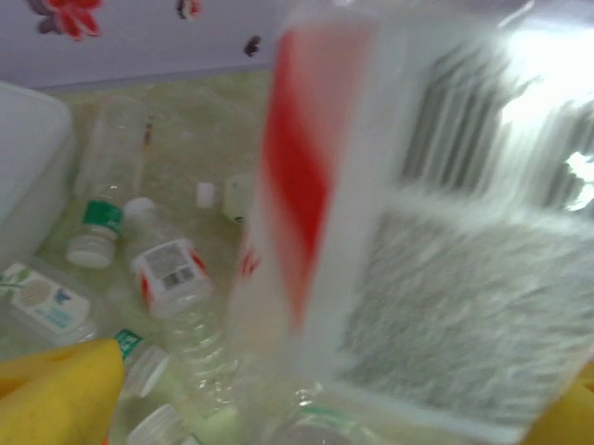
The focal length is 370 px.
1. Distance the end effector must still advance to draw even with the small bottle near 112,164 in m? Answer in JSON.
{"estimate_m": 0.357}
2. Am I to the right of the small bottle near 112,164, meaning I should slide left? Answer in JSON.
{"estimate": true}
